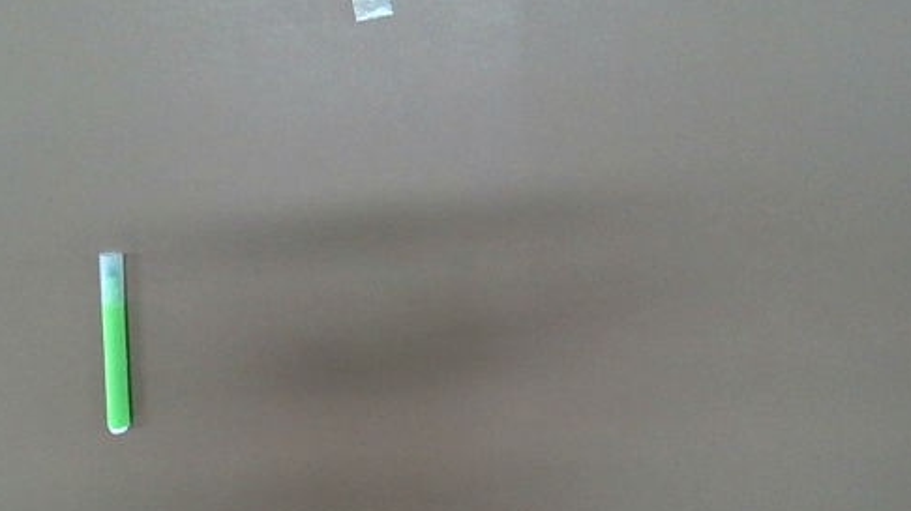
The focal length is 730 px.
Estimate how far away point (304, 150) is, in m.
0.477
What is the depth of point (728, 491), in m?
0.528
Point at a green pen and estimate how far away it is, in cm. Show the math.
Pixel: (113, 307)
Opposite edges: (111, 251), (119, 433)
Span in pixels = sqrt((119 - 111)^2 + (433 - 251)^2) = 182 px
Physical span ≈ 13.4 cm
Depth = focal length * physical span / span in pixels = 730 * 13.4 / 182 = 53.7 cm
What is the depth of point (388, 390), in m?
0.517
